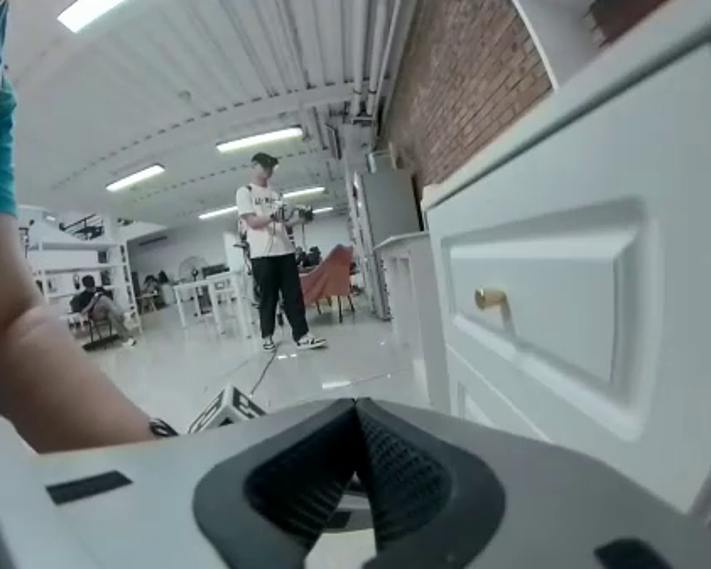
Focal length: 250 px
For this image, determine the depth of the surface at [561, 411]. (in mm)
~148 millimetres.

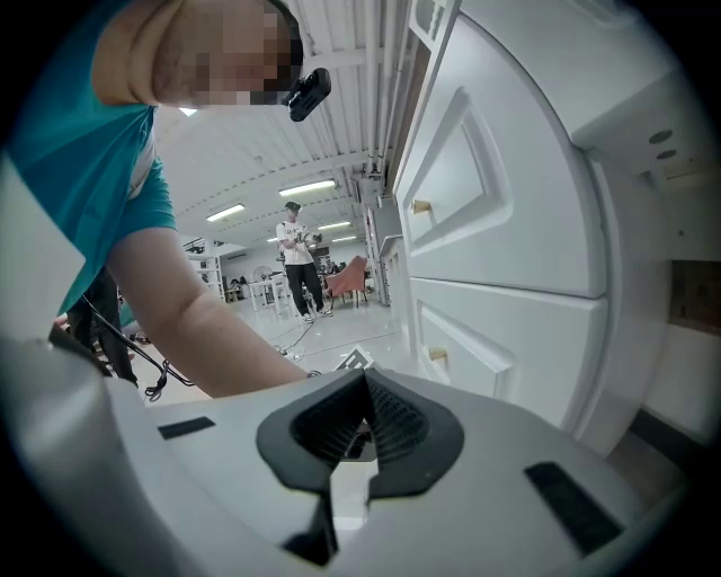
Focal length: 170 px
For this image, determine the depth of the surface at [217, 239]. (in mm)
~4267 millimetres.

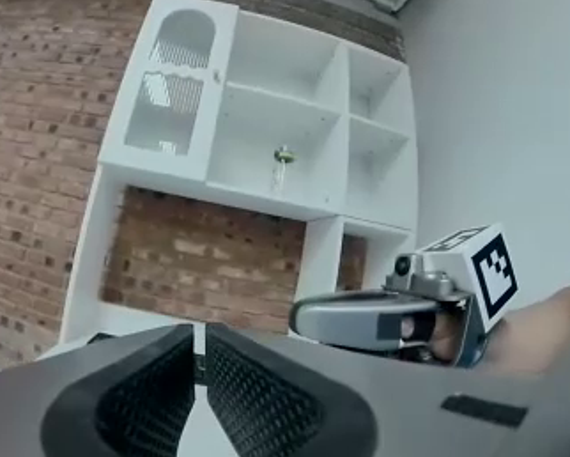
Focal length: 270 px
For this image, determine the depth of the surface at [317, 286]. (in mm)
~859 millimetres.

